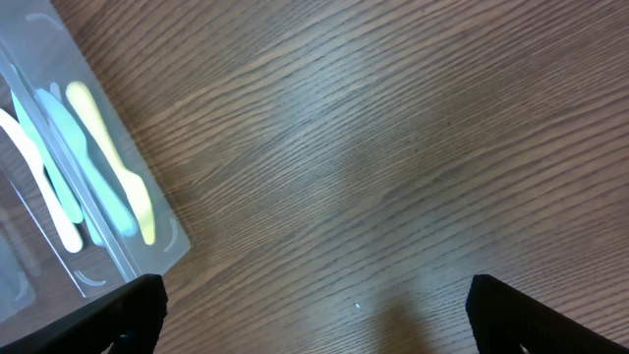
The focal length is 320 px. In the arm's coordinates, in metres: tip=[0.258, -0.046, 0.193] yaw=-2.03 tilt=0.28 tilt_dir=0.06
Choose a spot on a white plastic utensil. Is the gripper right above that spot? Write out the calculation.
White plastic utensil: pixel (66, 230)
Spot straight below the gripper: (344, 172)
Gap right in the image ≈ -0.300 m
Gap up in the image ≈ -0.072 m
Image right, in the arm's axes = (cos(yaw), sin(yaw)) = (cos(-2.03), sin(-2.03)) = (-0.443, -0.896)
Image up, in the arm's axes = (-sin(yaw), cos(yaw)) = (0.896, -0.443)
Move = gap right × image right + gap up × image up = -0.300 × (-0.443, -0.896) + (-0.072) × (0.896, -0.443) = (0.068, 0.301) m
Target = tip + move = (0.258, -0.046) + (0.068, 0.301) = (0.326, 0.255) m
Length of the move = √(0.068² + 0.301²) = 0.309 m
Lined up (within 0.02 m)? 0.309 ≥ 0.02, so no
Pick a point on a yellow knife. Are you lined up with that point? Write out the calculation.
Yellow knife: pixel (77, 91)
Spot straight below the gripper: (344, 172)
Gap right in the image ≈ -0.259 m
Gap up in the image ≈ 0.074 m
Image right, in the arm's axes = (cos(yaw), sin(yaw)) = (cos(-2.03), sin(-2.03)) = (-0.443, -0.896)
Image up, in the arm's axes = (-sin(yaw), cos(yaw)) = (0.896, -0.443)
Move = gap right × image right + gap up × image up = -0.259 × (-0.443, -0.896) + 0.074 × (0.896, -0.443) = (0.181, 0.199) m
Target = tip + move = (0.258, -0.046) + (0.181, 0.199) = (0.439, 0.153) m
Length of the move = √(0.181² + 0.199²) = 0.269 m
Lined up (within 0.02 m)? 0.269 ≥ 0.02, so no
